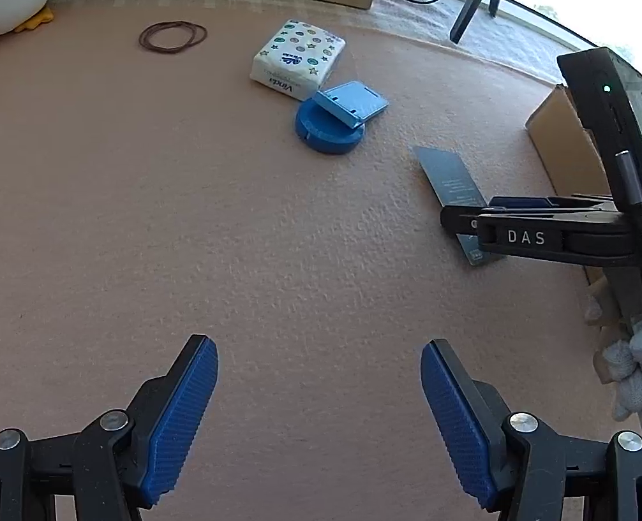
The depth of pixel [195, 485] is 161 mm.
The depth of pixel [115, 195] is 212 mm.
The depth of pixel [176, 351] is 187 mm.
